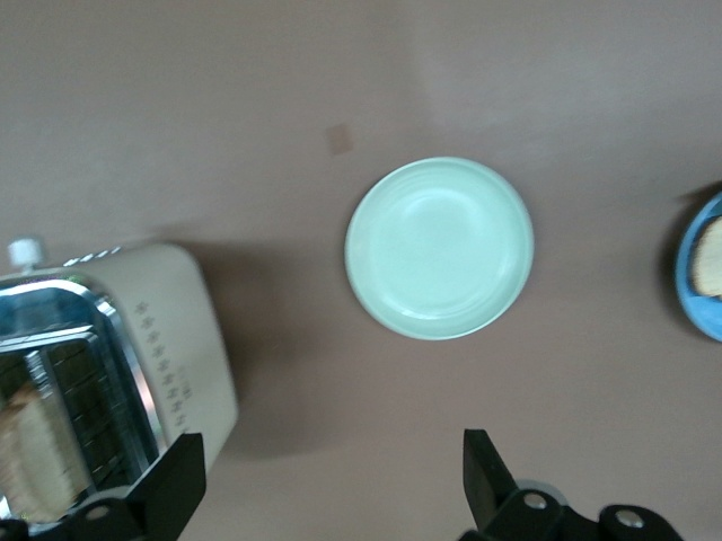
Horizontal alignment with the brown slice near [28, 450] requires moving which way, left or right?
The brown slice near [28, 450]? left.

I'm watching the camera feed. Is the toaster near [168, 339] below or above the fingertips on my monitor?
The toaster near [168, 339] appears above the fingertips in the picture.

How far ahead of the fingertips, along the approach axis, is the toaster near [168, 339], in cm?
22.5 cm ahead.

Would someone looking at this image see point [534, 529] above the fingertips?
No.

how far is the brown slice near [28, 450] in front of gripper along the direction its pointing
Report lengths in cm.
The brown slice near [28, 450]: 15.2 cm.

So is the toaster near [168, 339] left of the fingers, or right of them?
It's left for the toaster near [168, 339].

